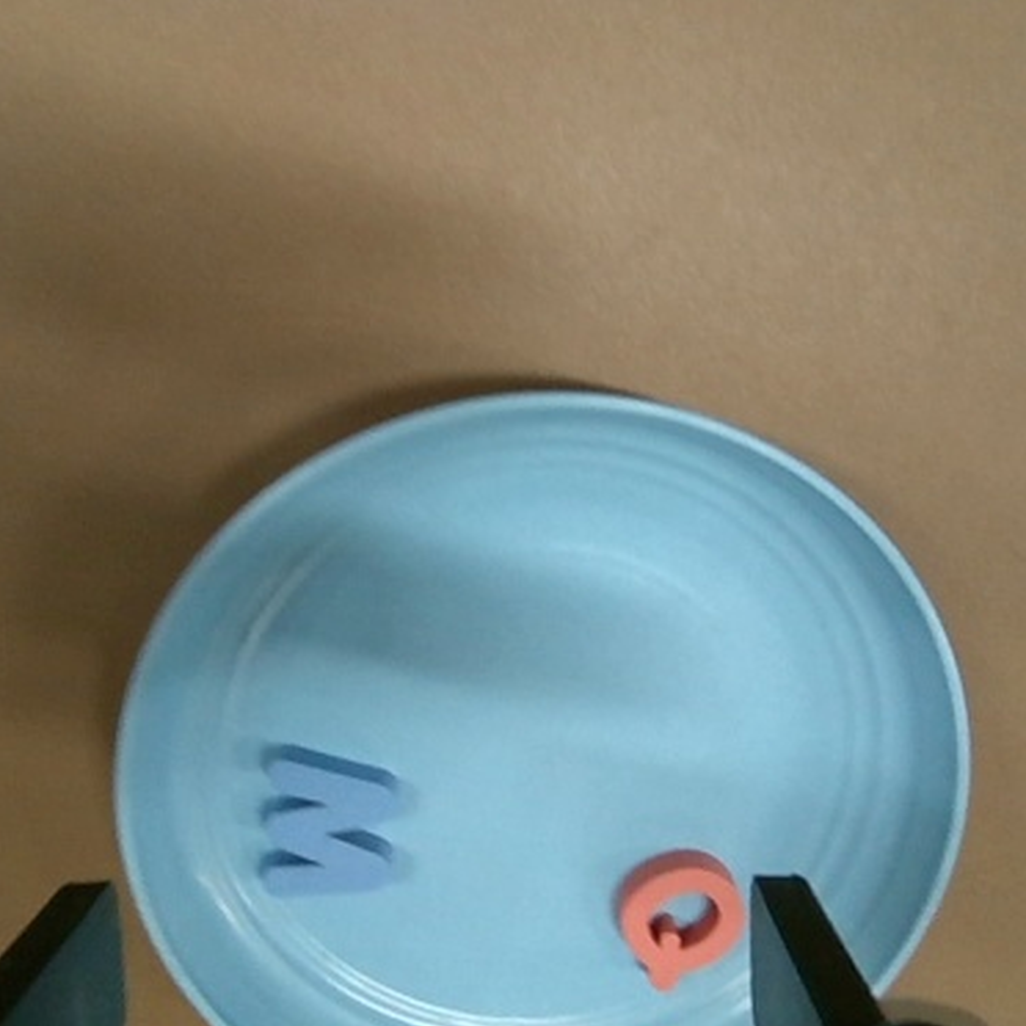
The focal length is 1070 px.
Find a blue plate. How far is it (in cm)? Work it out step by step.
Pixel: (616, 638)
Edge pixels: (119, 772), (966, 772)
Apparent size = 966 - 119 = 847 px
Real size ≈ 19.5 cm
Distance from the camera = focal length × real size / apparent size = 1070 × 19.5 / 847 = 24.6 cm
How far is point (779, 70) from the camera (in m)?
0.229
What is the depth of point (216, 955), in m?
0.260
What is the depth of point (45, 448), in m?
0.242
